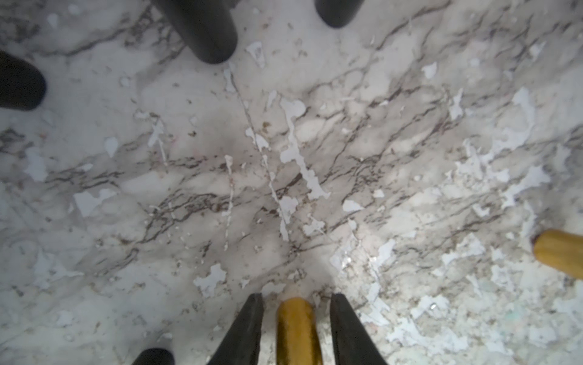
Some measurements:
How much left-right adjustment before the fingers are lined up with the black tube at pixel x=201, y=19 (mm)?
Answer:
Left by 28 mm.
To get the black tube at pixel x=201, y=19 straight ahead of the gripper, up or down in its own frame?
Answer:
Up.
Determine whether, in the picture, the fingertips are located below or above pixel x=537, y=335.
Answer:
Above.
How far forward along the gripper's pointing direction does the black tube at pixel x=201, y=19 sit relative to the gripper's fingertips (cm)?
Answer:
1.3 cm.
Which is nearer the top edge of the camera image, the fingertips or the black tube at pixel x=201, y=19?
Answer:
The black tube at pixel x=201, y=19.
